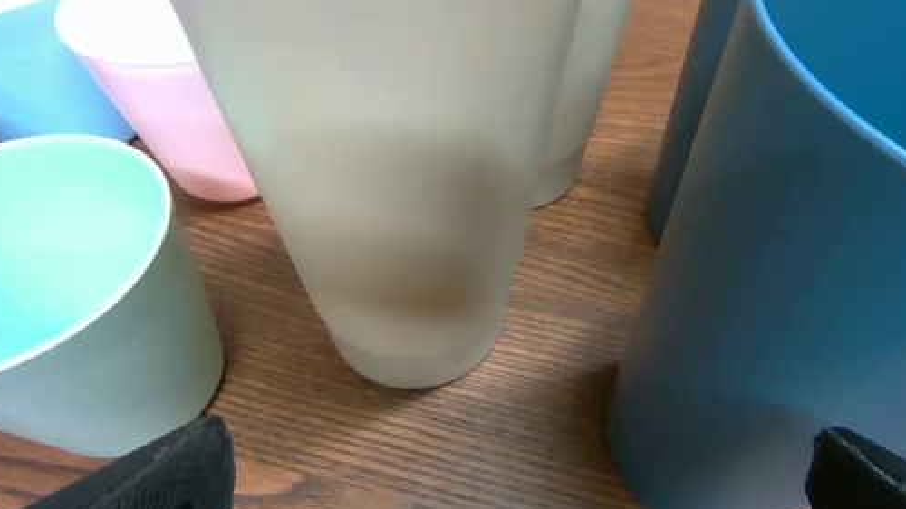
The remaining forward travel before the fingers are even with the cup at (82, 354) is 4.0 cm.
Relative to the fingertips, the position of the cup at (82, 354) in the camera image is higher.
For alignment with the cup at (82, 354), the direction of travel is left.
